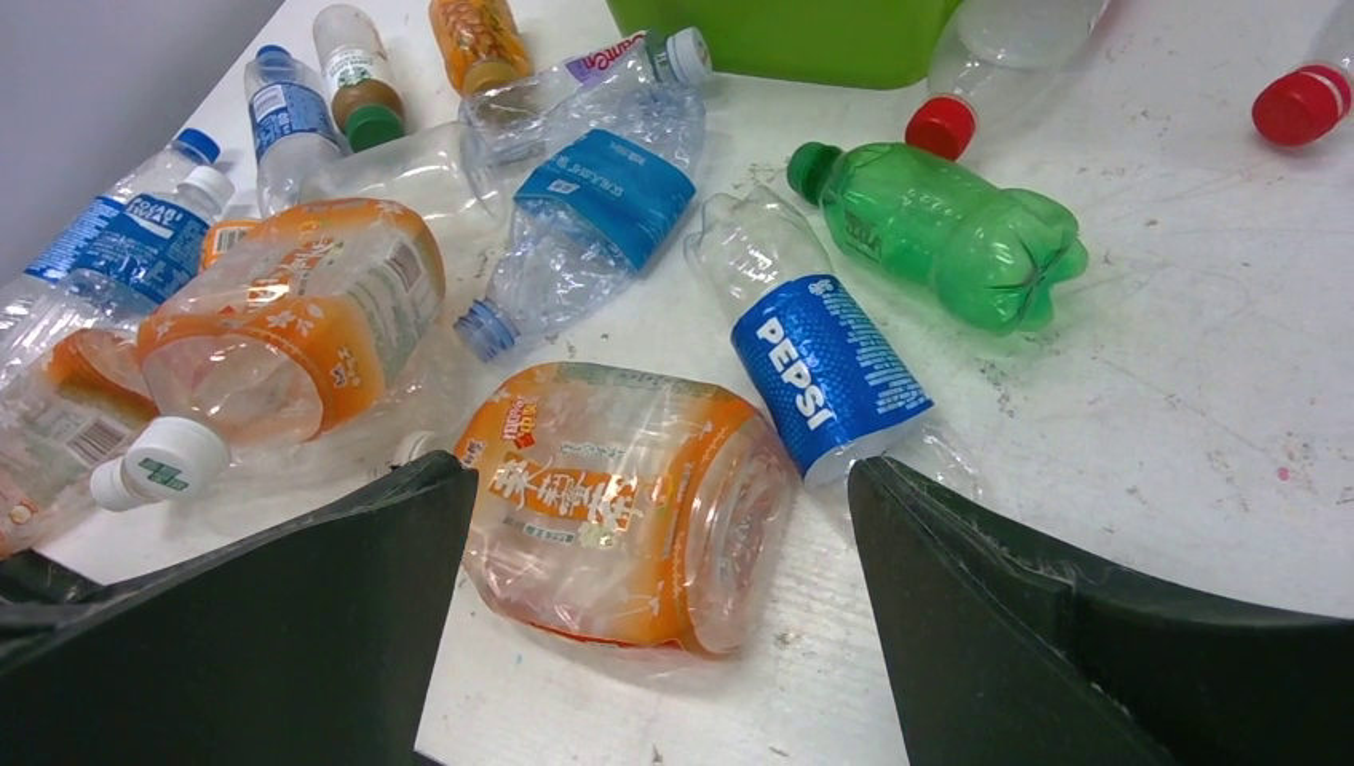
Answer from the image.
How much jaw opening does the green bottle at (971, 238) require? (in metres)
0.06

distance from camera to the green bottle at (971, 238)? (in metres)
0.28

